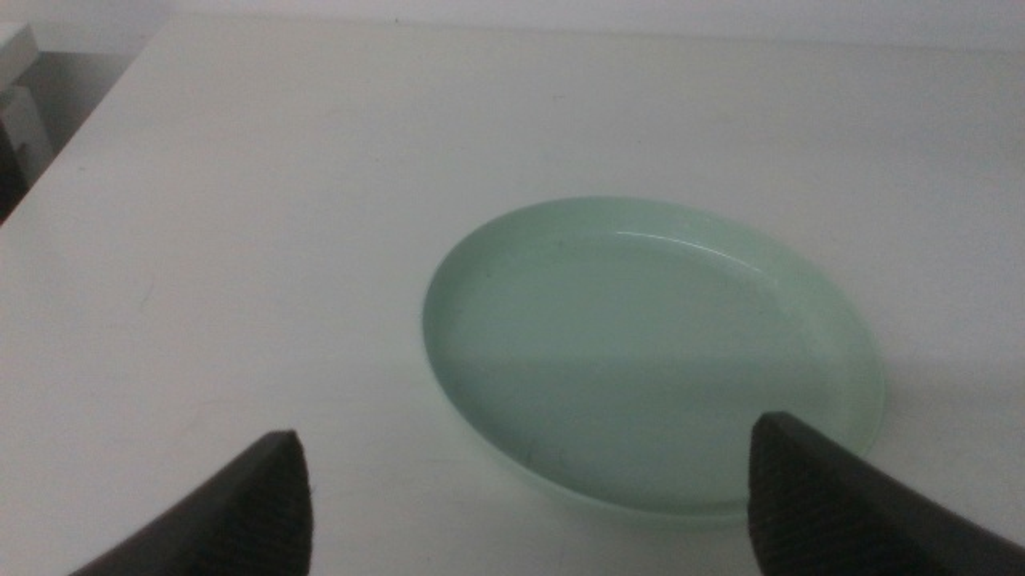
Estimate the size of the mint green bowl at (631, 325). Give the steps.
Actual size: about 18.1 cm
Opposite edges: (428, 295), (879, 420)
Apparent size = sqrt((879 - 428)^2 + (420 - 295)^2) = 468 px
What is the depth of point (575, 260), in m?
0.352
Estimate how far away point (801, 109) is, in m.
0.508
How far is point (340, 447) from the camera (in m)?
0.259
